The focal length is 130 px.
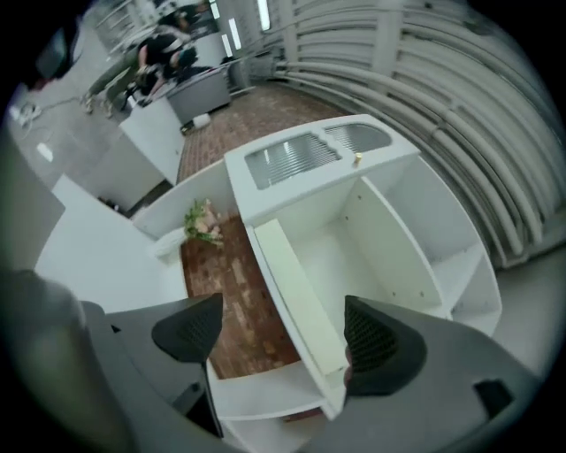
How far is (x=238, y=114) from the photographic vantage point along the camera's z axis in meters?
1.353

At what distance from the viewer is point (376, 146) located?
0.339 m

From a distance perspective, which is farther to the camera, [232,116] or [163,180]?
[232,116]

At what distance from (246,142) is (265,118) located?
0.489 m

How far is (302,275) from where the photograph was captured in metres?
0.236

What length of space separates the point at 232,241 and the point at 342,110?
5.716 ft

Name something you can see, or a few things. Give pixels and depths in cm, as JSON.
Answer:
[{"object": "slab", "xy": [296, 295], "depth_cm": 22.4}]

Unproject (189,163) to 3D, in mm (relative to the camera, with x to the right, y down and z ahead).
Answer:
(-866, -594, 1028)

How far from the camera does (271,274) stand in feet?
0.821

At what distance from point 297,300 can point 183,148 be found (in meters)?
1.870

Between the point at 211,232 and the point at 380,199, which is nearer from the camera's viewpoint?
the point at 380,199

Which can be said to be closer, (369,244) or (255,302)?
(369,244)

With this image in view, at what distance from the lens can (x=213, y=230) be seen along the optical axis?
1.803 ft

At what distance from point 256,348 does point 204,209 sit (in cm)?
60.6

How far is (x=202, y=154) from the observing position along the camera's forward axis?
3.433ft

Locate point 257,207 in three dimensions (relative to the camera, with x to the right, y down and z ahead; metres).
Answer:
(-0.055, -0.043, 0.289)

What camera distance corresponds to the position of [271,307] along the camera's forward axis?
49.1 centimetres

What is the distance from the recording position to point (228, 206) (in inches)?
24.67
